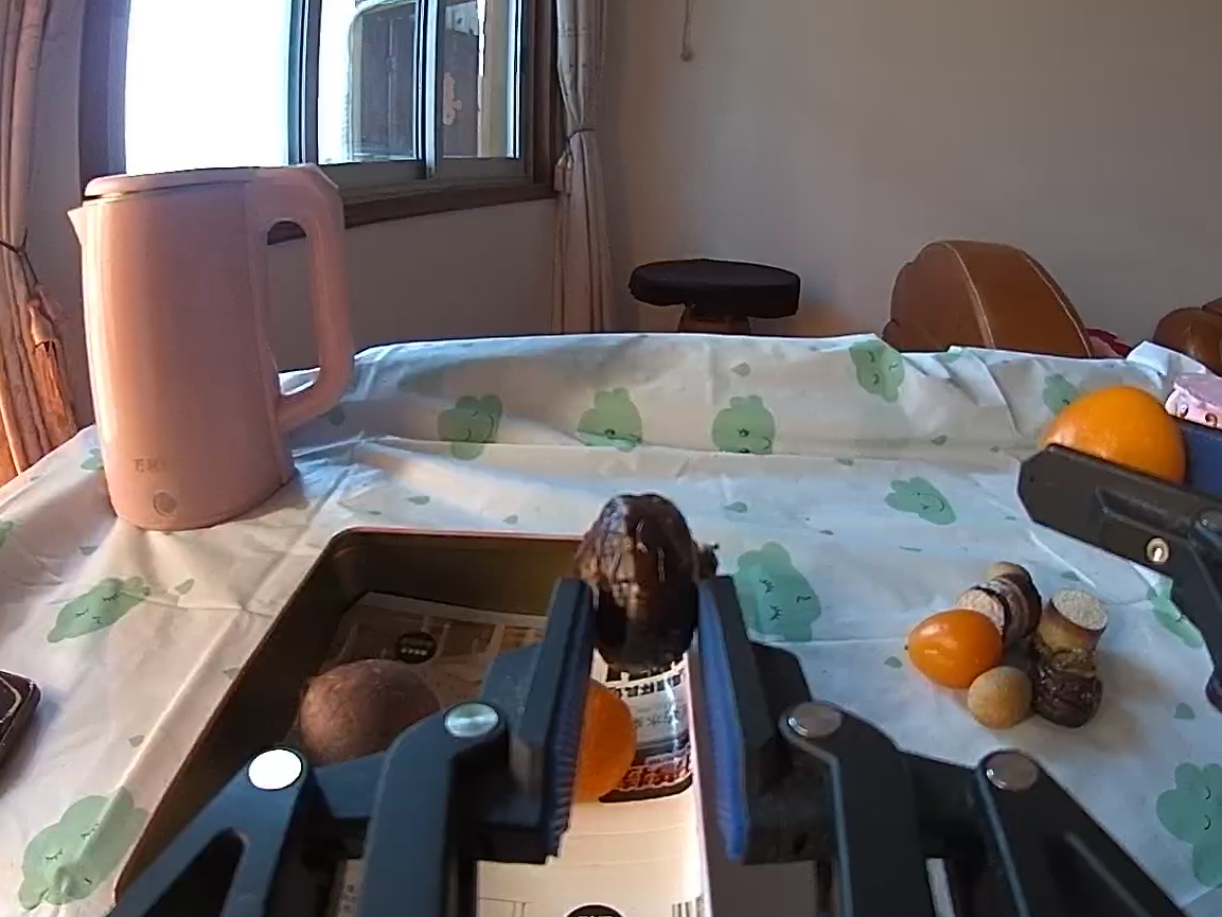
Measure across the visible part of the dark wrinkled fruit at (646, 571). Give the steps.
Actual size ≈ 3.4 cm
Edge pixels: (626, 494), (670, 664)
Size in the image = √((670 − 626)² + (664 − 494)²) = 176 px
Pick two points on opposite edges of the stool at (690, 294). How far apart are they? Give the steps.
Actual size ≈ 57.2 cm
Edge pixels: (630, 291), (799, 301)
Size in the image = √((799 − 630)² + (301 − 291)²) = 169 px
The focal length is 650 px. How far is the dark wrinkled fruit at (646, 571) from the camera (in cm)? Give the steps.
Depth = focal length × actual size / size in the image = 650 × 3.4 / 176 = 12.6 cm
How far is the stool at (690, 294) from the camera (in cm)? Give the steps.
Depth = focal length × actual size / size in the image = 650 × 57.2 / 169 = 220.0 cm
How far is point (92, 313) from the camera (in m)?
0.28
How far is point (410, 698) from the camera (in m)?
0.18
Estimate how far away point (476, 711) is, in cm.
7.9
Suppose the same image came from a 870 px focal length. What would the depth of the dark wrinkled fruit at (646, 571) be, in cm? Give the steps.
Depth = focal length × actual size / size in the image = 870 × 3.4 / 176 = 16.8 cm
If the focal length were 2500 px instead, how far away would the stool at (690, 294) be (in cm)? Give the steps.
Depth = focal length × actual size / size in the image = 2500 × 57.2 / 169 = 846.2 cm
